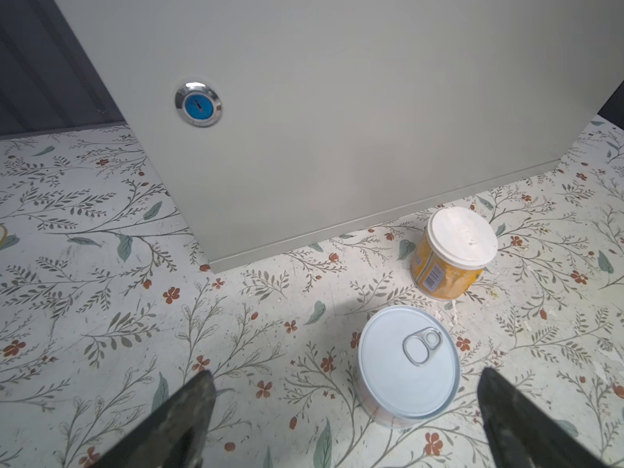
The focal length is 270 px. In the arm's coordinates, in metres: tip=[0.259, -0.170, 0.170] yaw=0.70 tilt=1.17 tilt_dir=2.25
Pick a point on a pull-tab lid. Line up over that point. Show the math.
Pull-tab lid: pixel (408, 361)
Spot straight below the gripper: (331, 435)
Offset right in the picture ≈ 0.054 m
Offset up in the picture ≈ 0.037 m
Picture right, in the arm's axes = (cos(yaw), sin(yaw)) = (cos(0.70), sin(0.70)) = (0.765, 0.644)
Picture up, in the arm's axes = (-sin(yaw), cos(yaw)) = (-0.644, 0.765)
Move = offset right × picture right + offset up × picture up = 0.054 × (0.765, 0.644) + 0.037 × (-0.644, 0.765) = (0.017, 0.063) m
Goal = tip + move = (0.259, -0.170) + (0.017, 0.063) = (0.276, -0.107) m
Distance to move = √(0.017² + 0.063²) = 0.065 m
Lined up before the move (within 0.02 m)? 0.065 ≥ 0.02, so no
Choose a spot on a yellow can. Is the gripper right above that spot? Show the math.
Yellow can: pixel (456, 249)
Spot straight below the gripper: (331, 435)
Offset right in the picture ≈ 0.107 m
Offset up in the picture ≈ 0.121 m
Picture right, in the arm's axes = (cos(yaw), sin(yaw)) = (cos(0.70), sin(0.70)) = (0.765, 0.644)
Picture up, in the arm's axes = (-sin(yaw), cos(yaw)) = (-0.644, 0.765)
Move = offset right × picture right + offset up × picture up = 0.107 × (0.765, 0.644) + 0.121 × (-0.644, 0.765) = (0.004, 0.161) m
Goal = tip + move = (0.259, -0.170) + (0.004, 0.161) = (0.263, -0.009) m
Distance to move = √(0.004² + 0.161²) = 0.161 m
Lined up (within 0.02 m)? 0.161 ≥ 0.02, so no
